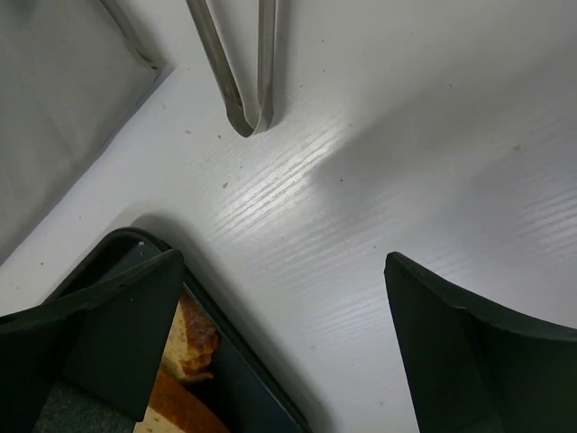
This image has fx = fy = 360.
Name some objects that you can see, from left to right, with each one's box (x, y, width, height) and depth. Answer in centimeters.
- gray cloth bag: [0, 0, 159, 263]; 24.1 cm
- black tray: [46, 228, 265, 205]; 28.9 cm
- bread slice: [133, 370, 96, 63]; 26.1 cm
- bread slice: [160, 290, 58, 93]; 26.2 cm
- metal tongs: [187, 0, 90, 137]; 20.7 cm

